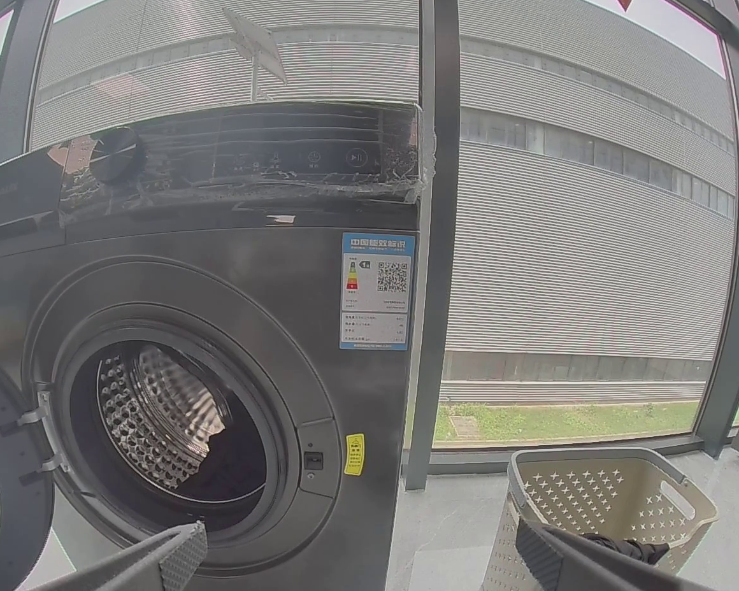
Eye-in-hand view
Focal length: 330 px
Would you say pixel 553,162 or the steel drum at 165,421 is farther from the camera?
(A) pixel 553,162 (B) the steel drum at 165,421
A
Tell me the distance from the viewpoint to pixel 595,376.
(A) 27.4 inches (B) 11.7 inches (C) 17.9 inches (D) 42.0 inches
D
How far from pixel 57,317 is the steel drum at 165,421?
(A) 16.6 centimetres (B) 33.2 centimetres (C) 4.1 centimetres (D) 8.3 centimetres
B
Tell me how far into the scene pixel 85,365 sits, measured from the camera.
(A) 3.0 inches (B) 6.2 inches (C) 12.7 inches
C
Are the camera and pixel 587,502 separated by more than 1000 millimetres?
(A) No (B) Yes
A
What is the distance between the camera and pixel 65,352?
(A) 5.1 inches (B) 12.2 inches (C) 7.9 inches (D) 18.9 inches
B
